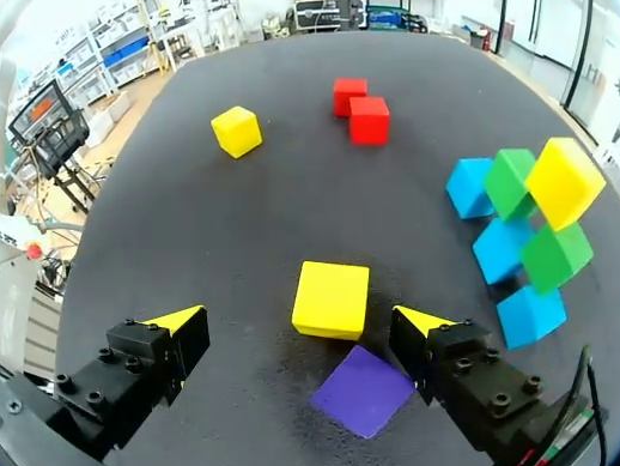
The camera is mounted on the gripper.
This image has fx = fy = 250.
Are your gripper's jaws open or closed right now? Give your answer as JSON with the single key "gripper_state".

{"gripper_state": "open"}

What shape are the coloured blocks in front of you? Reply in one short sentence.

They are cubes.

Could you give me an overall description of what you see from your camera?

I'm looking over a dark table with red, yellow, purple, blue and green blocks on it, including a stacked group on the right. Two black gripper fingers with yellow tips reach in from the bottom of the view. Behind the table is a bright room with shelves and equipment.

If I'm looking through this camera, how far away is the tabletop at (181, 224)?

roughly 6.8 inches

pixel (417, 315) or pixel (332, 228) nearer to camera

pixel (417, 315)

